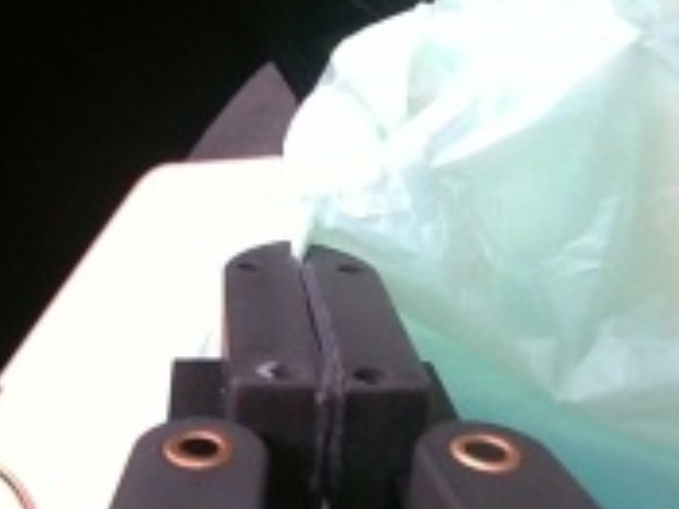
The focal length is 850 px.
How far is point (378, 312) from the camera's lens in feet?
0.311

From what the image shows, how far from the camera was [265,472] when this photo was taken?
0.227 ft

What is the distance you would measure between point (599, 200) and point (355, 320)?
0.047 meters

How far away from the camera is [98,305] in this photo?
2.031ft

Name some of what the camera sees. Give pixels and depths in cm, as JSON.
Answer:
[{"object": "bag", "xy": [649, 192], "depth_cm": 12.0}]

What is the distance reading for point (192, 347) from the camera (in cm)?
53.6

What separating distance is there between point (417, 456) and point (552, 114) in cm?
6.1

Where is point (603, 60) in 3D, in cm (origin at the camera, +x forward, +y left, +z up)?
(11.9, -3.4, 2.6)

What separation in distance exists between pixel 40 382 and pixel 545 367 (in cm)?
52.7

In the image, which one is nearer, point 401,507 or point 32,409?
point 401,507

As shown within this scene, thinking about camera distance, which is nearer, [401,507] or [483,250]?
[401,507]

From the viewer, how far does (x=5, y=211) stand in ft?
4.083

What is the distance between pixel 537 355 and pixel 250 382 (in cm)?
5.9

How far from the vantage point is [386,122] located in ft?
0.503

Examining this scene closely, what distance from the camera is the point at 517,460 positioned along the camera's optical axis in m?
0.072

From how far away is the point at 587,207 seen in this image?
12.2 cm

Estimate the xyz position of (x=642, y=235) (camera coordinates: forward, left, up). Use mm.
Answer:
(121, -40, 3)

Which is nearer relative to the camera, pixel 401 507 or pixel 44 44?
pixel 401 507
